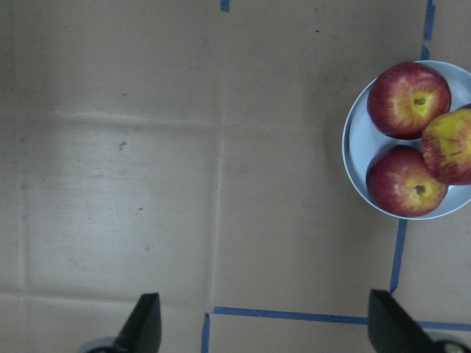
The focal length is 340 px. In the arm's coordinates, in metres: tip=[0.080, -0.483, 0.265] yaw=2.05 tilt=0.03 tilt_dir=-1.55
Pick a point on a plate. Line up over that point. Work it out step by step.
Plate: pixel (362, 140)
Going straight down, the gripper lands at: (253, 206)
Error right in the image ≈ 0.129 m
Error up in the image ≈ 0.079 m
Image right, in the arm's axes = (cos(yaw), sin(yaw)) = (cos(2.05), sin(2.05)) = (-0.461, 0.887)
Image up, in the arm's axes = (-sin(yaw), cos(yaw)) = (-0.887, -0.461)
Move = error right × image right + error up × image up = 0.129 × (-0.461, 0.887) + 0.079 × (-0.887, -0.461) = (-0.130, 0.078) m
New position = tip + move = (0.080, -0.483) + (-0.130, 0.078) = (-0.050, -0.405) m
Distance to move = √((-0.130)² + 0.078²) = 0.152 m
Already lined up (within 0.02 m)? 0.152 ≥ 0.02, so no
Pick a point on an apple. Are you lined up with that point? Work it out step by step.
Apple: pixel (409, 95)
Going straight down, the gripper lands at: (253, 206)
Error right in the image ≈ 0.151 m
Error up in the image ≈ 0.121 m
Image right, in the arm's axes = (cos(yaw), sin(yaw)) = (cos(2.05), sin(2.05)) = (-0.461, 0.887)
Image up, in the arm's axes = (-sin(yaw), cos(yaw)) = (-0.887, -0.461)
Move = error right × image right + error up × image up = 0.151 × (-0.461, 0.887) + 0.121 × (-0.887, -0.461) = (-0.177, 0.078) m
New position = tip + move = (0.080, -0.483) + (-0.177, 0.078) = (-0.097, -0.405) m
Distance to move = √((-0.177)² + 0.078²) = 0.193 m
Lined up (within 0.02 m)? 0.193 ≥ 0.02, so no
